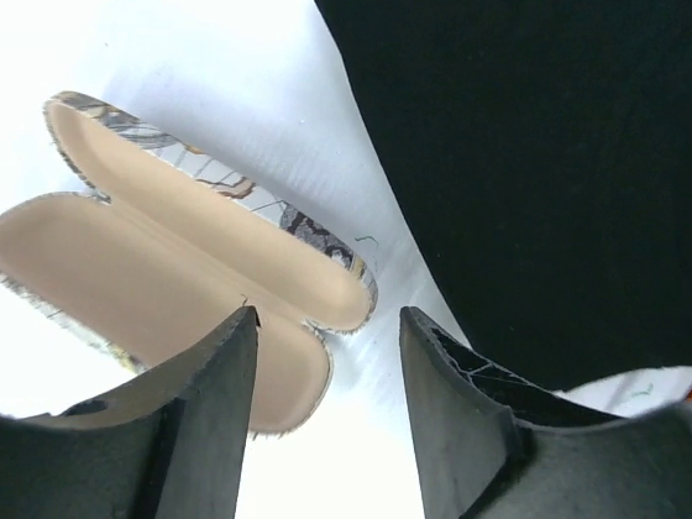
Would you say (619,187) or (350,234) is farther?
(350,234)

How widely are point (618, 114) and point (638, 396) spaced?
0.391ft

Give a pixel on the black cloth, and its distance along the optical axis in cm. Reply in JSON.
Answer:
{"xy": [533, 148], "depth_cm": 19.3}

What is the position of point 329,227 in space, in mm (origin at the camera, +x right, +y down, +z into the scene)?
(-8, -15, 224)

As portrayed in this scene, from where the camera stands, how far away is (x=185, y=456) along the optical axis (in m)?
0.070

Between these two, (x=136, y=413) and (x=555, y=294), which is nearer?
(x=136, y=413)

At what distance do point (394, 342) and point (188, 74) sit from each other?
16.1 cm

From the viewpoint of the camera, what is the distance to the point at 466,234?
20.1cm

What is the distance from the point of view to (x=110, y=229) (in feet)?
0.675

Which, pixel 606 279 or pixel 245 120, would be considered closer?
pixel 606 279

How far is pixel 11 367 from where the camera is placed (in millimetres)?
246

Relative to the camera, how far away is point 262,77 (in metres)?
0.225

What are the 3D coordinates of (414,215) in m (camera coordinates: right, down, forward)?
(0.029, -0.019, 0.206)

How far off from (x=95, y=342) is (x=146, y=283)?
30mm

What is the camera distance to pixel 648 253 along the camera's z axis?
191mm

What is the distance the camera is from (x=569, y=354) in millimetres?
195

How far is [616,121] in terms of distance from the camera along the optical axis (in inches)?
7.43

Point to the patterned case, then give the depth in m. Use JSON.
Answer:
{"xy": [163, 273], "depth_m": 0.200}

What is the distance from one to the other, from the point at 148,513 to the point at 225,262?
15.3 cm
